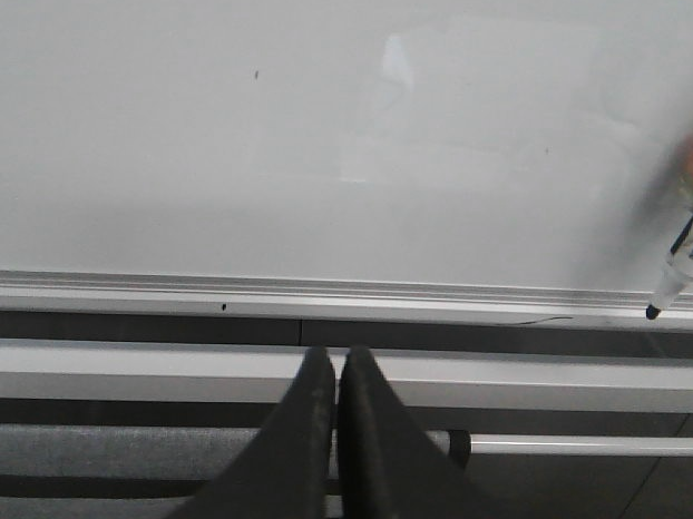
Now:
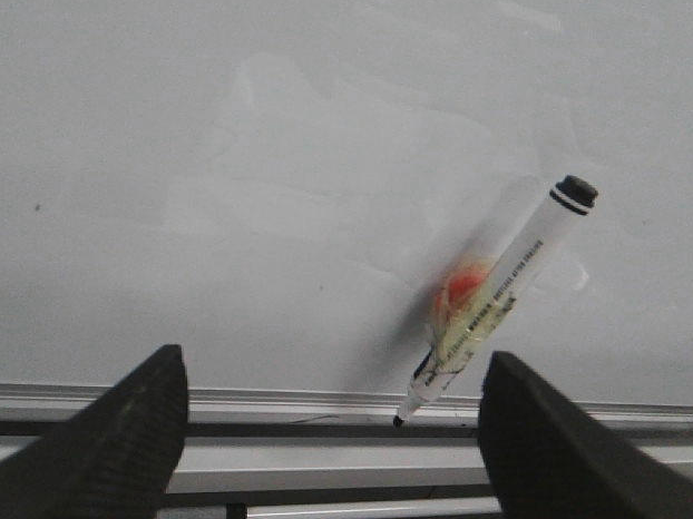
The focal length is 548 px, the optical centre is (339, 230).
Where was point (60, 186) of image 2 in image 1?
[274, 47]
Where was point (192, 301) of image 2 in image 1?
[405, 176]
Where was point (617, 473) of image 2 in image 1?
on the gripper
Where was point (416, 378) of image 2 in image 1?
[674, 253]
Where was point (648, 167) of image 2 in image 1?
out of view
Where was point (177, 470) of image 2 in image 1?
[398, 382]
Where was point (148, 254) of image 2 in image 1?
[360, 121]
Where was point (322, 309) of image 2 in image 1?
[548, 178]
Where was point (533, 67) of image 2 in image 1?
out of view
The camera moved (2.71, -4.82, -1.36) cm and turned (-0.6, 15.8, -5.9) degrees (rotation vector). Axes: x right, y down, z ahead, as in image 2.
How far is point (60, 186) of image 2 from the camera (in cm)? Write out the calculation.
Same point in image 1: (274, 47)
Lens distortion: small
Corrected for the turn = (274, 47) rotated by (0.6, -15.8, 5.9) degrees = (133, 13)
Parallax in y = 13 - 186 = -173 px
Pixels from centre = 13 - 230 = -217 px
Depth = (focal length · move down - pixels from centre · move ahead) / parallax = (548 · (-4.82) - (-217) · (-1.36)) / (-173) = (-2641.36 - 295.12) / (-173) = -2936.48 / (-173) = 17.0 cm
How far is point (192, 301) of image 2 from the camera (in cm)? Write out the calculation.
Same point in image 1: (405, 176)
Lens distortion: small
Corrected for the turn = (405, 176) rotated by (0.6, -15.8, 5.9) degrees = (259, 169)
Parallax in y = 169 - 301 = -132 px
Pixels from centre = 169 - 230 = -61 px
Depth = (focal length · move down - pixels from centre · move ahead) / parallax = (548 · (-4.82) - (-61) · (-1.36)) / (-132) = (-2641.36 - 82.96) / (-132) = -2724.32 / (-132) = 20.6 cm
